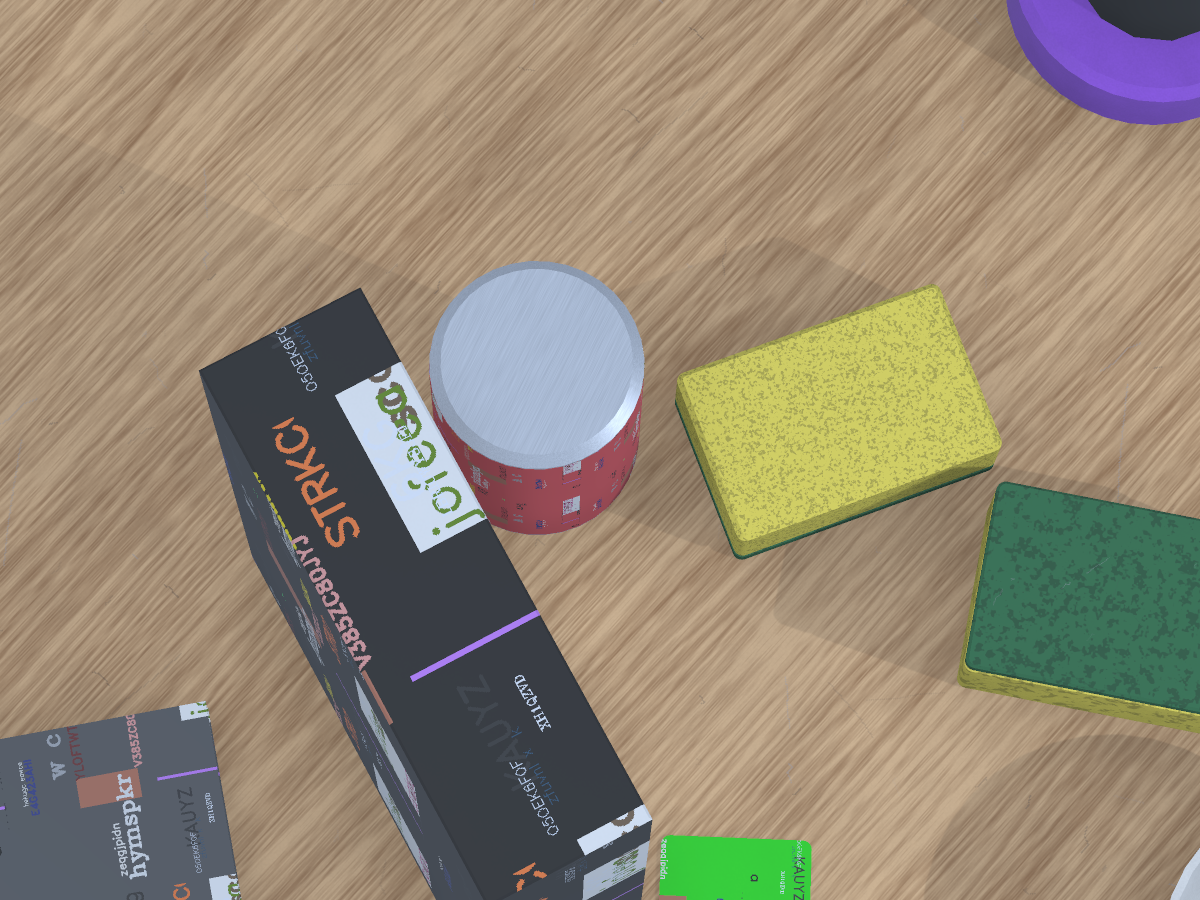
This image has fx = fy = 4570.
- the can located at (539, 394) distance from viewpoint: 1.56 meters
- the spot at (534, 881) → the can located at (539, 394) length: 0.25 meters
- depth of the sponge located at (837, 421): 1.64 meters
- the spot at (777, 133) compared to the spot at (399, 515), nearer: the spot at (399, 515)
